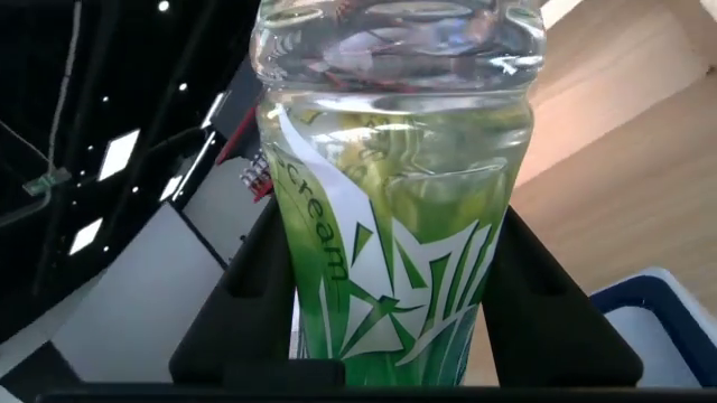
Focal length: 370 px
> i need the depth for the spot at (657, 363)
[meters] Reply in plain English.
The depth of the spot at (657, 363) is 0.155 meters.
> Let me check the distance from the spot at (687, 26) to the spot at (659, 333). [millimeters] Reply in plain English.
The real-world distance between the spot at (687, 26) and the spot at (659, 333) is approximately 374 millimeters.
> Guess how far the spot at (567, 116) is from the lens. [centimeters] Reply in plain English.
The spot at (567, 116) lies at roughly 45.7 centimeters from the camera.
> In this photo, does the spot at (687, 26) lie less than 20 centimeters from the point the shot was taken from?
no
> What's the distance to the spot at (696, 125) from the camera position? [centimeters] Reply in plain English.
In camera coordinates, the spot at (696, 125) has a depth of 34.2 centimeters.
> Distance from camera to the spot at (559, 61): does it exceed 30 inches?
no
